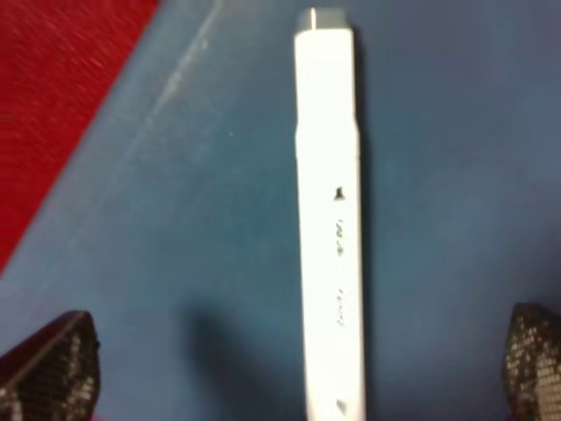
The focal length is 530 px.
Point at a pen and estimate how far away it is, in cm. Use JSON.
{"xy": [329, 220], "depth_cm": 13.0}
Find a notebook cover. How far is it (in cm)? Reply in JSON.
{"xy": [194, 228], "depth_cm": 15.0}
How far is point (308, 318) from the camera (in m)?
0.140
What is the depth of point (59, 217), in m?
0.152
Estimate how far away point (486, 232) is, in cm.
14.3
